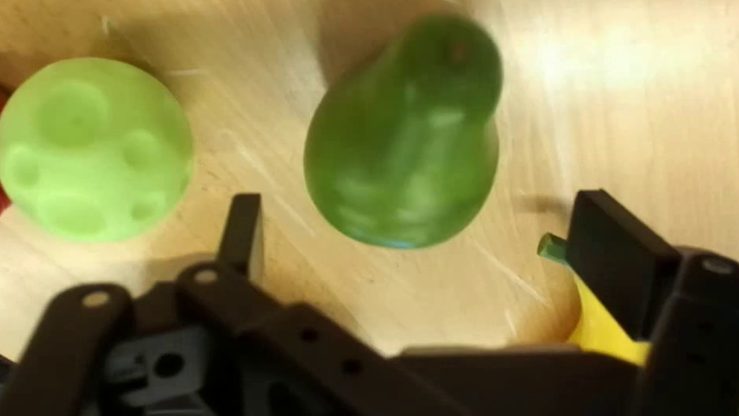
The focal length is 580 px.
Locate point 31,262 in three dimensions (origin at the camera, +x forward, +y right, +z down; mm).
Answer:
(305, -185, 30)

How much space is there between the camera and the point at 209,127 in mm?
234

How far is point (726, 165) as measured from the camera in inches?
9.42

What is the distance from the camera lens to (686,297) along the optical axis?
100mm

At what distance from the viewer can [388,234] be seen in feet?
0.595

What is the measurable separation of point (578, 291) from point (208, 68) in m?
0.213

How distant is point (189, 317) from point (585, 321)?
252mm

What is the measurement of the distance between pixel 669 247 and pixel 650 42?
10.0 cm

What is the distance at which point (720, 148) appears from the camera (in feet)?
0.766

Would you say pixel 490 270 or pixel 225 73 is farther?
pixel 490 270

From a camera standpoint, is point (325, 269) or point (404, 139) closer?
point (404, 139)

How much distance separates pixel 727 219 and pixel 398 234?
167mm

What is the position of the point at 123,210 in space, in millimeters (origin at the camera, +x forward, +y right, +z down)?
(184, -81, 1)

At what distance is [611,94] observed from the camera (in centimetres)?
21.7

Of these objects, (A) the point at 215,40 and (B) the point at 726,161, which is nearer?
(A) the point at 215,40

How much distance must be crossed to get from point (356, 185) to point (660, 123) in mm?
128

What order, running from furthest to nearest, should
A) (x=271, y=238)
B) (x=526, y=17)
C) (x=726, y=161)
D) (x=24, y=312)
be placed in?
(x=24, y=312) → (x=271, y=238) → (x=726, y=161) → (x=526, y=17)

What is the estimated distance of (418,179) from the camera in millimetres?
166

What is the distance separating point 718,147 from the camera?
23.3cm

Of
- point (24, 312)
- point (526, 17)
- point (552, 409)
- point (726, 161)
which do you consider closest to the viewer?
point (552, 409)

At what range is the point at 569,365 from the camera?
9.4cm

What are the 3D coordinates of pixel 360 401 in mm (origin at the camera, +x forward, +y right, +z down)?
(75, -1, 25)
